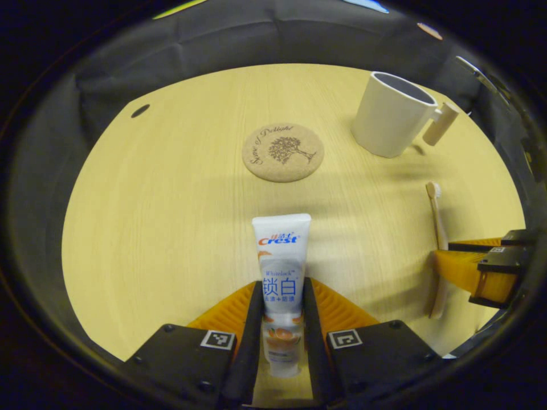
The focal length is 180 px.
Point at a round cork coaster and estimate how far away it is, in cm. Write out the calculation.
Position in the image: (284, 147)
Edge pixels: (241, 152), (323, 152)
Size in pixels = 323 - 241 = 82 px
True size ≈ 9.0 cm
Distance from the camera = focal length · true size / size in pixels = 180 · 9.0 / 82 = 19.8 cm
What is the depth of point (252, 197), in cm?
17.0
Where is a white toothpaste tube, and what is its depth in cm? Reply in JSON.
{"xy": [281, 231], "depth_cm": 11.3}
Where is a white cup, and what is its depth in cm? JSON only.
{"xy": [397, 107], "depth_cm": 12.1}
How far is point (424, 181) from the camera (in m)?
0.178
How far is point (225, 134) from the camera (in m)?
0.206
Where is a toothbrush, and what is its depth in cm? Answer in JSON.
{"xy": [433, 187], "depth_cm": 16.6}
